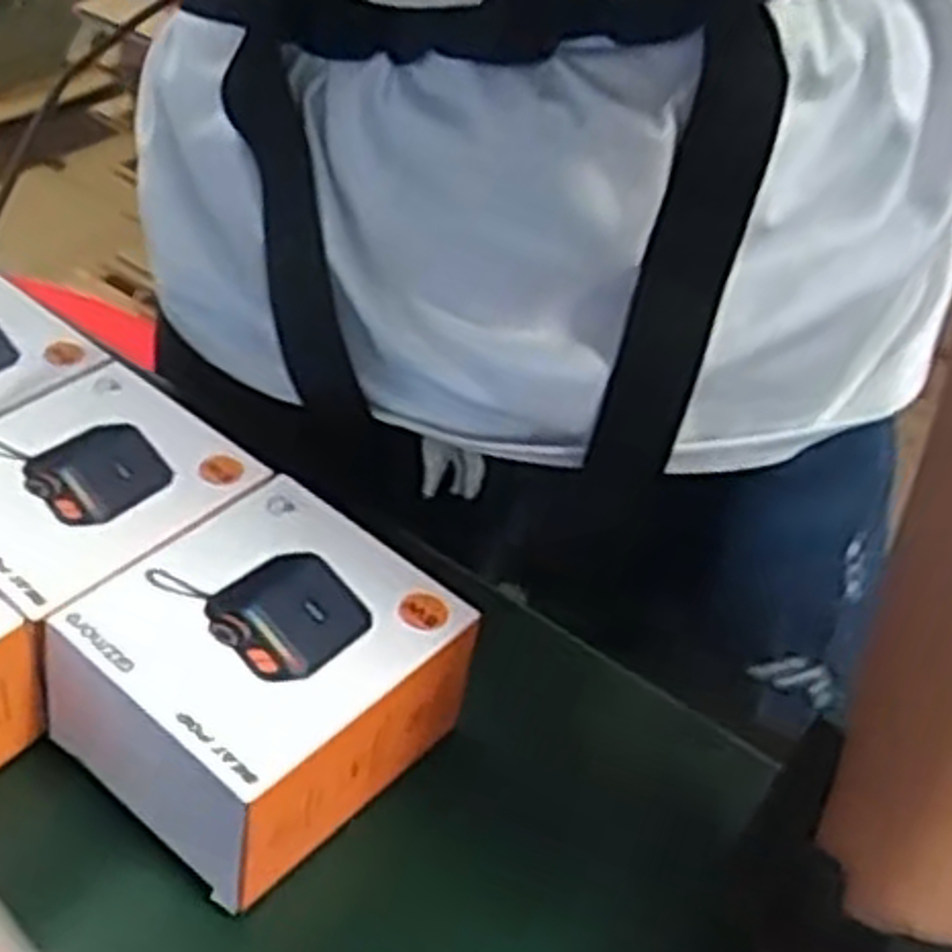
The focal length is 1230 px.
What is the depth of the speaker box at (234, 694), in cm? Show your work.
Edge pixels: (125, 809), (388, 546)
Real span ≈ 13.1 cm
Apparent span = sqrt((388 - 125)^2 + (809 - 546)^2) = 372 px
Depth = focal length * real span / apparent span = 1230 * 13.1 / 372 = 43.3 cm
